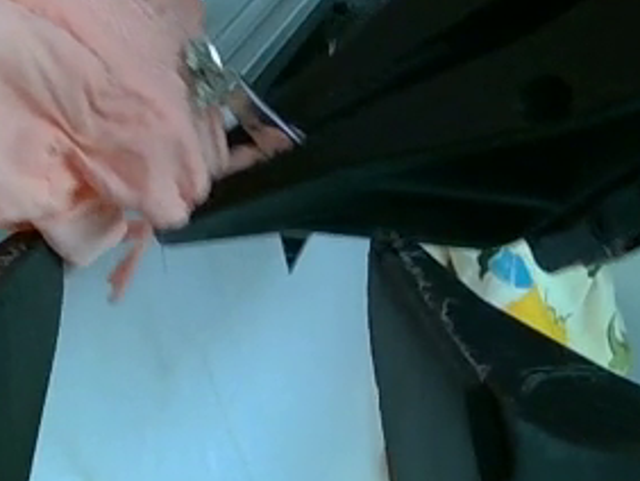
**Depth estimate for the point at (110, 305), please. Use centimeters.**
37.3cm

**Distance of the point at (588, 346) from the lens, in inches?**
34.5in

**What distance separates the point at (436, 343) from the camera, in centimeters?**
9.7cm

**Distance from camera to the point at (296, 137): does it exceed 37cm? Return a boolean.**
false

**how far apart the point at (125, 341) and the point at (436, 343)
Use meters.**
0.305m

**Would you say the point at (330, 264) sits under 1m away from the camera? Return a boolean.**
true

